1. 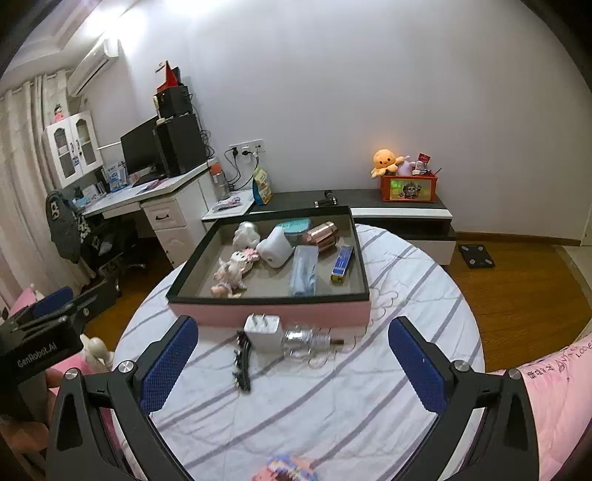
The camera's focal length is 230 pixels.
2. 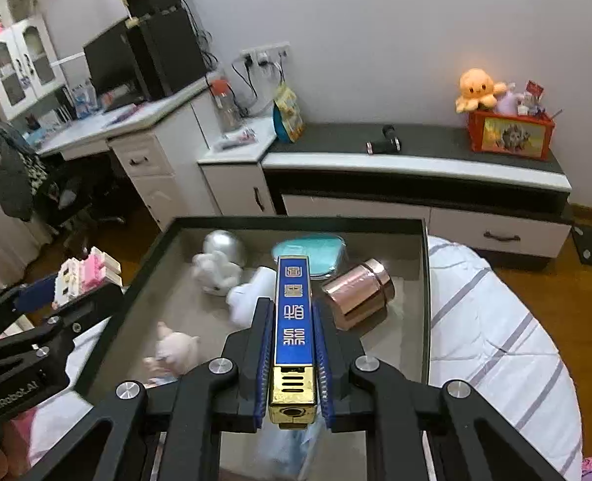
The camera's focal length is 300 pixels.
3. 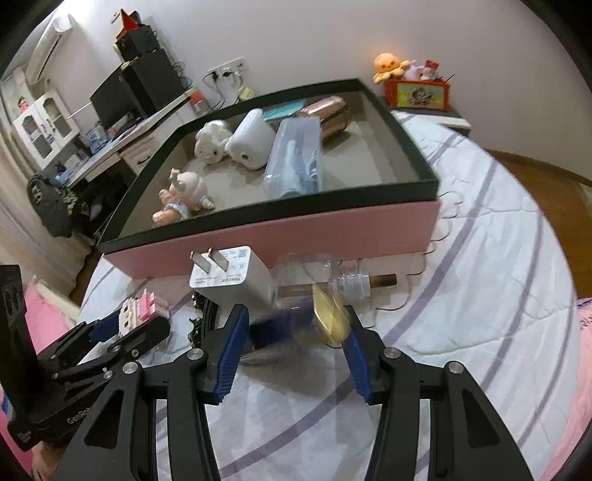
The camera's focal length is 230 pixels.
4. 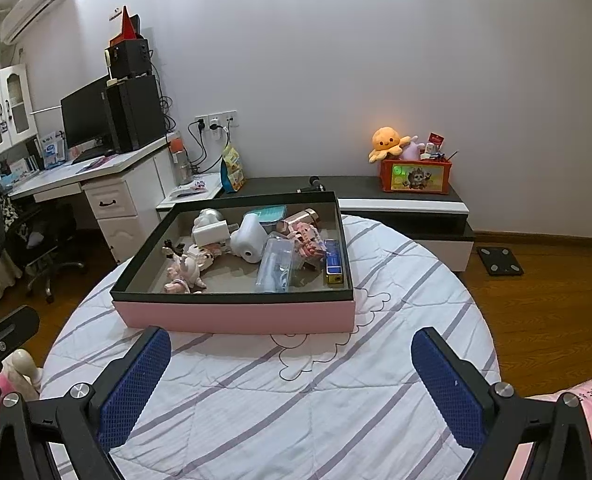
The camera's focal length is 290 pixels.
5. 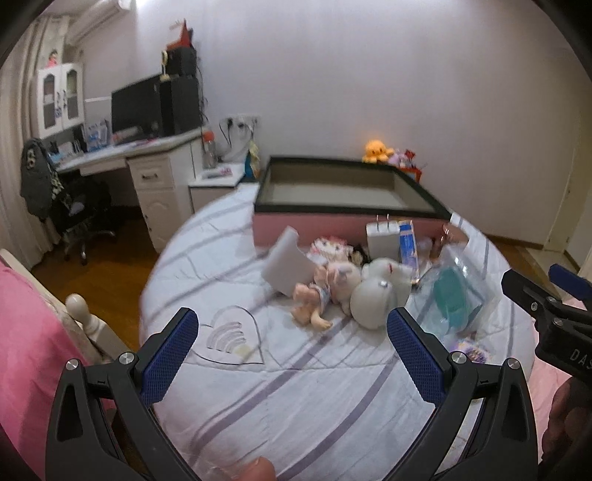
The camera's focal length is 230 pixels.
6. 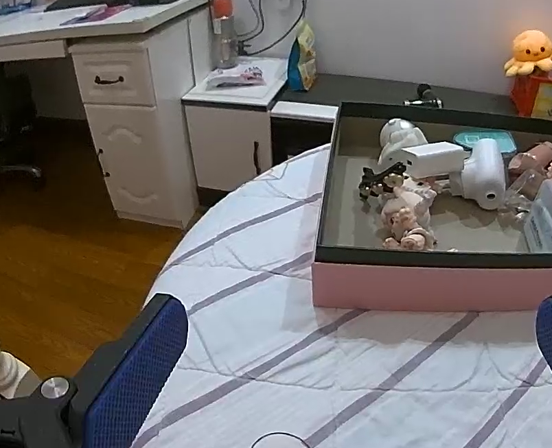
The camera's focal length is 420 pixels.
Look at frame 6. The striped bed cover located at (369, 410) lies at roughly 24cm from the camera.
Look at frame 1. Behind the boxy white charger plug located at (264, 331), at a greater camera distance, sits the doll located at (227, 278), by 10cm.
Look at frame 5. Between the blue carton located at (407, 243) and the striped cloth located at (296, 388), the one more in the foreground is the striped cloth.
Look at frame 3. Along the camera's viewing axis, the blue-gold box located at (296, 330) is 10cm out.
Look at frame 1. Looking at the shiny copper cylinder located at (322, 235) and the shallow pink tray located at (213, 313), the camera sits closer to the shallow pink tray.
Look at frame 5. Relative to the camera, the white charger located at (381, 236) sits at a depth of 25cm.
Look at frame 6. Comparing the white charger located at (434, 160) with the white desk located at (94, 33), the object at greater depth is the white desk.
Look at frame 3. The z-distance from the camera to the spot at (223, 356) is 7cm.
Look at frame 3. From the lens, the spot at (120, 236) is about 19cm away.
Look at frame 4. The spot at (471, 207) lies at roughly 145cm from the camera.
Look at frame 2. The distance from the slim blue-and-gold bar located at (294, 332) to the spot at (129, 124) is 118cm.
